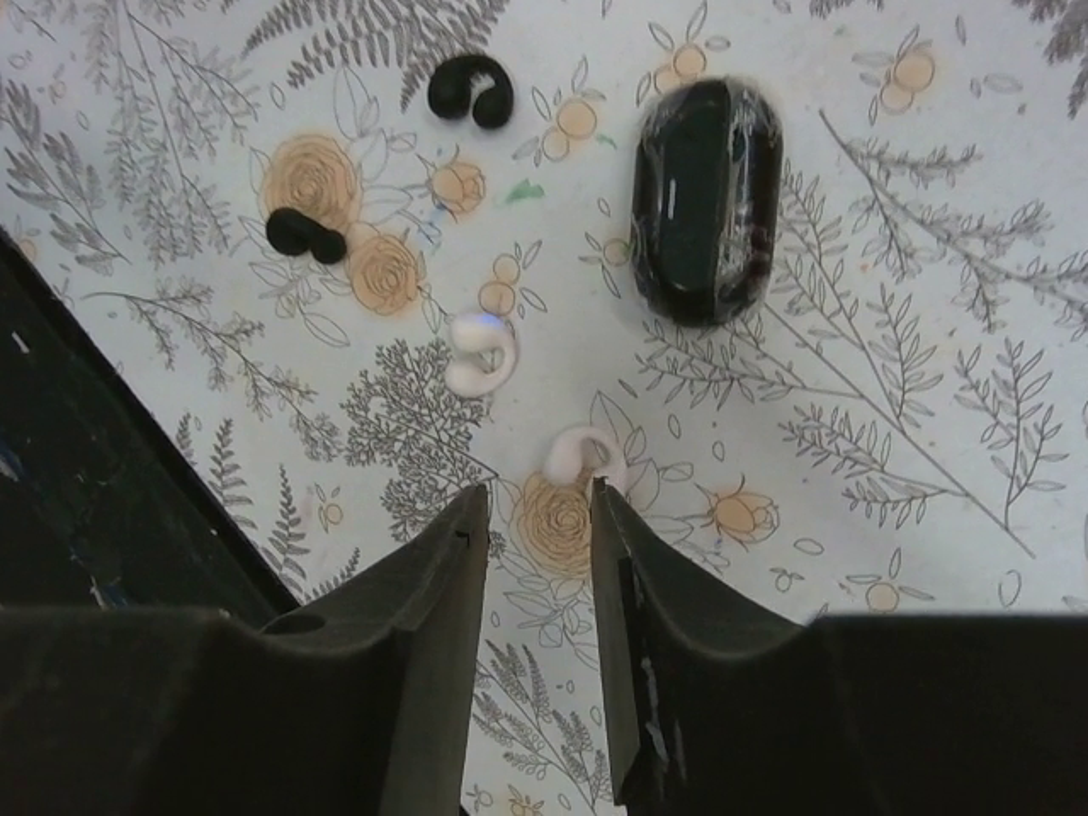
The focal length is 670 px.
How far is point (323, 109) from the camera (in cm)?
23.1
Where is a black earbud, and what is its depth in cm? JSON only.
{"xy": [451, 80], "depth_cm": 20.5}
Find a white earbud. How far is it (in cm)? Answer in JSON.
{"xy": [478, 332], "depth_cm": 21.3}
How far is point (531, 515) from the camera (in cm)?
22.7
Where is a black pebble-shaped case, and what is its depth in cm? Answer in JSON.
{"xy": [708, 165], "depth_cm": 17.5}
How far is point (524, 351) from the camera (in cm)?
22.1
